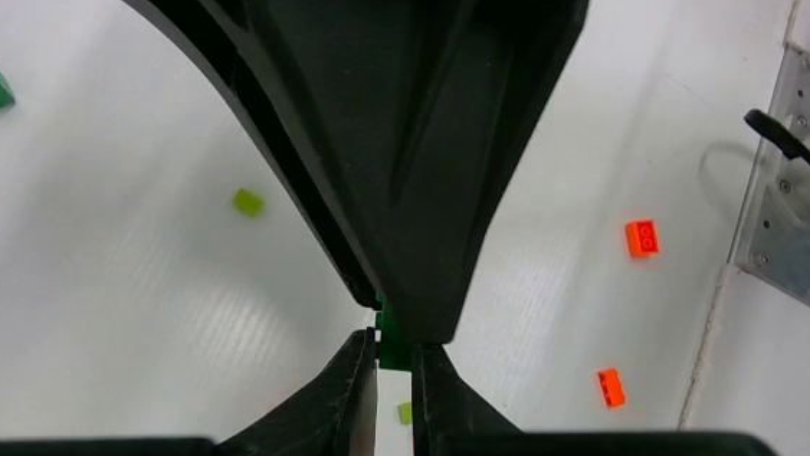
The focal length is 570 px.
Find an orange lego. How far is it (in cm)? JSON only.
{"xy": [609, 379], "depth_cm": 36.6}
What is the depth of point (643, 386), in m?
0.377
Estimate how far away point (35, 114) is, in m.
0.299
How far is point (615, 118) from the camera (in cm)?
40.3
